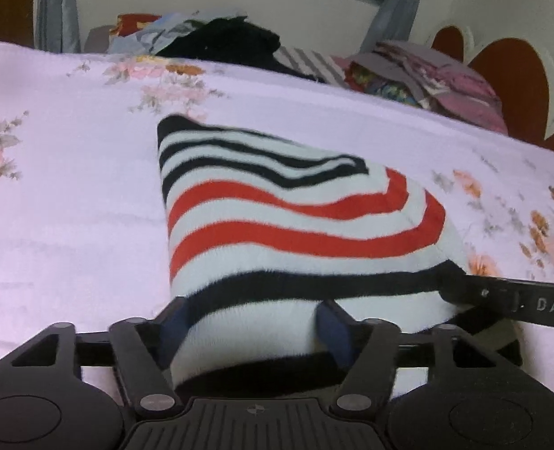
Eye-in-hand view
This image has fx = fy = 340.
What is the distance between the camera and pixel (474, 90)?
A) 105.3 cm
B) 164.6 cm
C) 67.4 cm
A) 105.3 cm
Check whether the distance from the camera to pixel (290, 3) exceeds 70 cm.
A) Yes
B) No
A) Yes
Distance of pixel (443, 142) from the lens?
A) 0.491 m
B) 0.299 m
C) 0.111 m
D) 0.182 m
A) 0.491 m
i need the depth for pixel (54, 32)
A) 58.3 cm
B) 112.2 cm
B) 112.2 cm
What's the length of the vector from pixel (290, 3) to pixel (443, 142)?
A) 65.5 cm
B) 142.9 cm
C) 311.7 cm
B) 142.9 cm
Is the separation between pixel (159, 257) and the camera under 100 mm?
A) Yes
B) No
B) No
